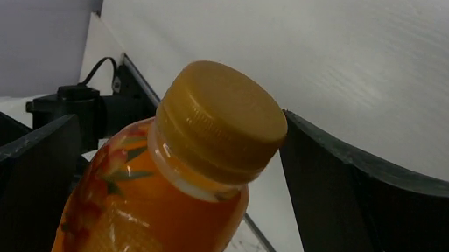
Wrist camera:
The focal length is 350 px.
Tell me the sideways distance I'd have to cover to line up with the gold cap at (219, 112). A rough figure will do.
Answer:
Right: 14 mm.
